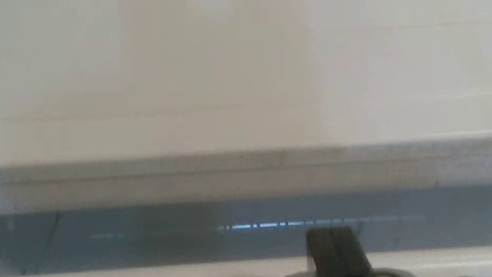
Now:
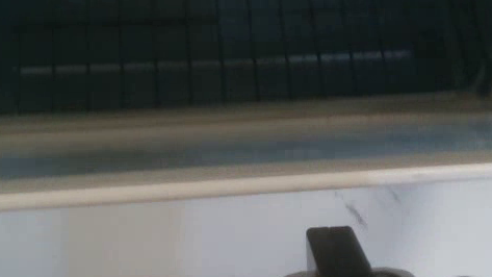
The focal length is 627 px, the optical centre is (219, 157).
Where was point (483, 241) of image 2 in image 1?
out of view
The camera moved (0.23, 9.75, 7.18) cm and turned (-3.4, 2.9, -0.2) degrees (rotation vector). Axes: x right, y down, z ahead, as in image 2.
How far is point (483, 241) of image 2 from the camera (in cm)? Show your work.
Match in image 1: out of view, so can't triangulate
Depth by eye ≈ 46.2 cm
